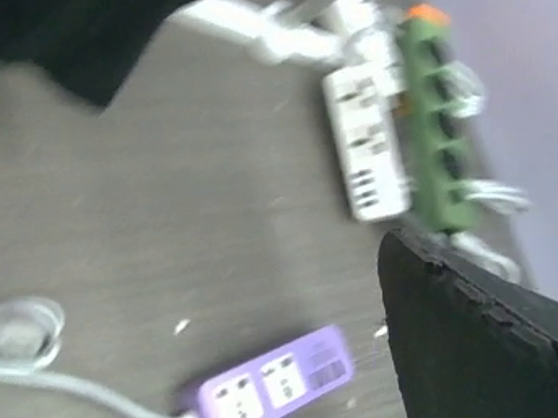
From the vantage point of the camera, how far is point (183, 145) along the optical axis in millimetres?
635

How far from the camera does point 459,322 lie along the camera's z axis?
0.111 m

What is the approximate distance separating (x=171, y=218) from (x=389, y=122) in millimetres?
285

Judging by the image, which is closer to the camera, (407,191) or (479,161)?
(407,191)

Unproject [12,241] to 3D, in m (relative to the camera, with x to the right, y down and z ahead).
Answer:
(-0.198, 0.025, 0.503)

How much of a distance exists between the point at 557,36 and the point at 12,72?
2.124ft

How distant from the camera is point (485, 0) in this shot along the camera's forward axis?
0.934m

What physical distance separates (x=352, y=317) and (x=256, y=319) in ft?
0.380

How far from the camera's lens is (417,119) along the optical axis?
748 millimetres

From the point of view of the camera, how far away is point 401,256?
0.137 m

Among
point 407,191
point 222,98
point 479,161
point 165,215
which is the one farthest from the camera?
point 479,161

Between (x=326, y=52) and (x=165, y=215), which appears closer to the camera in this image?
(x=165, y=215)

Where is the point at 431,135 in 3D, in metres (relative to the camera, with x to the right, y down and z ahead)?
(0.151, -0.075, 0.735)

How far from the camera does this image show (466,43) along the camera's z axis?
3.155 ft

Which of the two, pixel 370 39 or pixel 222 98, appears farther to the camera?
pixel 370 39

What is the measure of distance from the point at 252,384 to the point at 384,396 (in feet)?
0.580

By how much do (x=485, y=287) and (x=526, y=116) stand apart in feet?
2.837

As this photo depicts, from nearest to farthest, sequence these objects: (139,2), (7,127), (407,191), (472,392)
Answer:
(472,392) → (139,2) → (7,127) → (407,191)

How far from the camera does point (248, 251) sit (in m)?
0.644

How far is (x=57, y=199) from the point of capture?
53.8cm

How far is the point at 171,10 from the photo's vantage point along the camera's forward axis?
350 millimetres

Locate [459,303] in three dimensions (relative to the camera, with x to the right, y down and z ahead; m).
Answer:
(0.026, 0.014, 0.110)
